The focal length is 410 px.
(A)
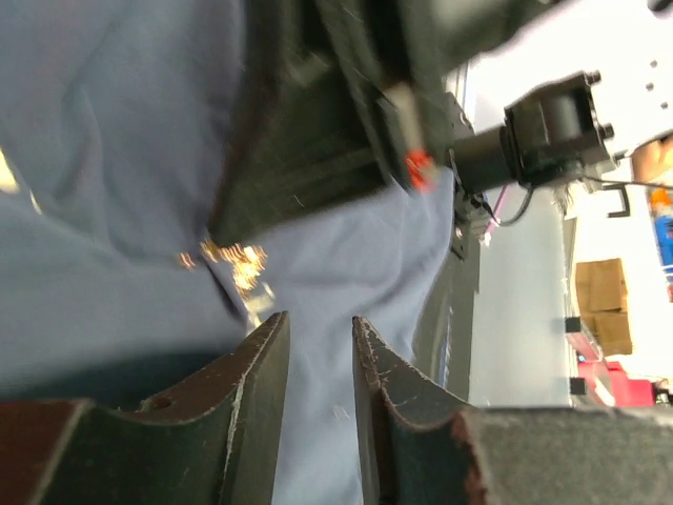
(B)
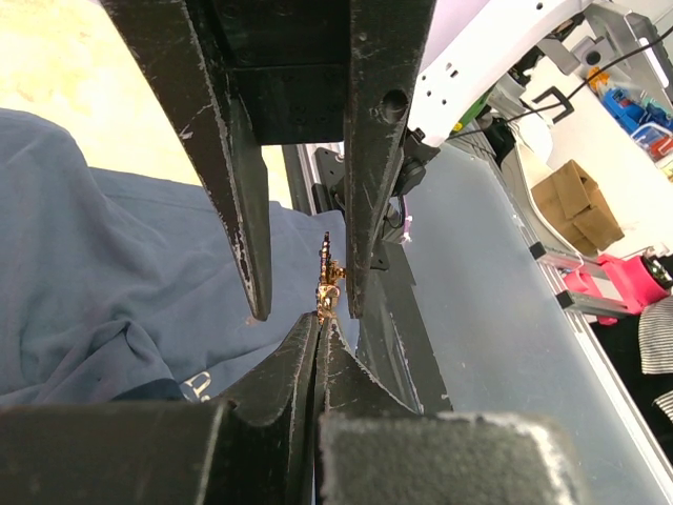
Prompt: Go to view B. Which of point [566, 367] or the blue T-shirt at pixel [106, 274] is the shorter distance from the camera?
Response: The blue T-shirt at pixel [106, 274]

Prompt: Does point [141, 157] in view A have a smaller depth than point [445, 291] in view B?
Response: Yep

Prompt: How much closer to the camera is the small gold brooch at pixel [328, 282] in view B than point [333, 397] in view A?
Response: 72 millimeters

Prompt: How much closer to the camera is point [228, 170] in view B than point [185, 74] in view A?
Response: 70 millimeters

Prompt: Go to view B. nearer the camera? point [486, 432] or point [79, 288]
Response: Point [486, 432]

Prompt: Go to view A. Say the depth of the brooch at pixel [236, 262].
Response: About 196 millimeters

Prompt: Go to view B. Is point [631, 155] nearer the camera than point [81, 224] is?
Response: Nope

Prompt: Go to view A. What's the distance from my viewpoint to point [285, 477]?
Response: About 180 millimeters

